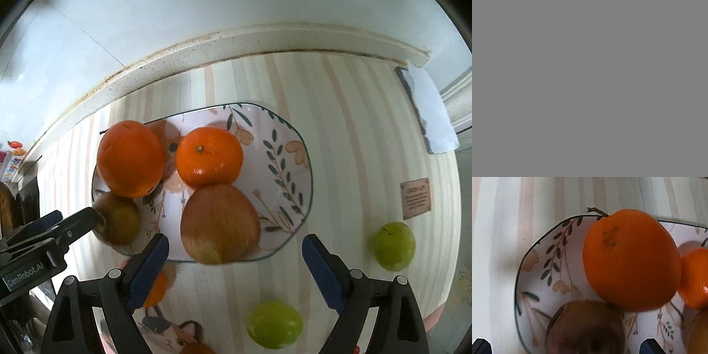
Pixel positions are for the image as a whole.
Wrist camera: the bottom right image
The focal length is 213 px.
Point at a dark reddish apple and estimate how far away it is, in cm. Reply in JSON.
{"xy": [585, 345], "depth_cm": 13.8}
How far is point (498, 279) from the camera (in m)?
0.205
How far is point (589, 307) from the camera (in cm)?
15.2
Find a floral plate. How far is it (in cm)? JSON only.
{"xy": [535, 268], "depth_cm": 18.6}
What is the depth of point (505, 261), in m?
0.207
